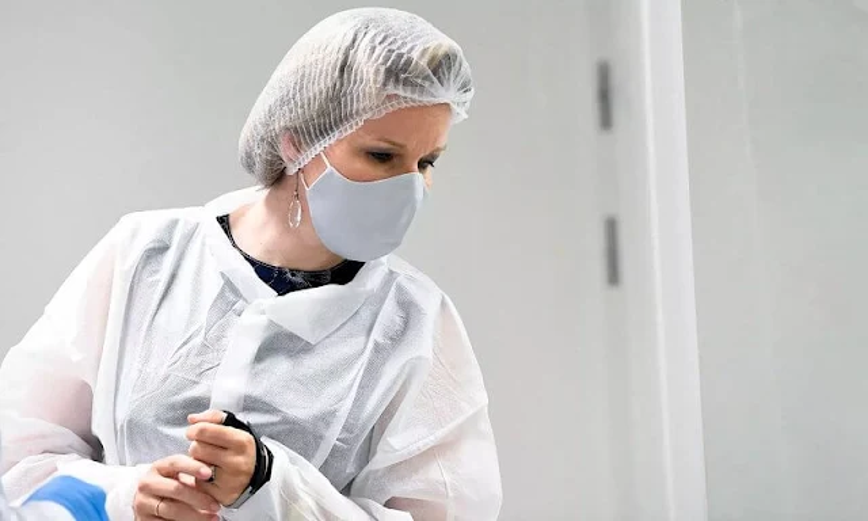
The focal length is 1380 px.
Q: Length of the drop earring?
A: approx. 0.06 meters
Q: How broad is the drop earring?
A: approx. 0.01 meters
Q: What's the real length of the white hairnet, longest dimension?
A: approx. 0.24 meters
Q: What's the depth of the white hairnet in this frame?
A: approx. 1.39 meters
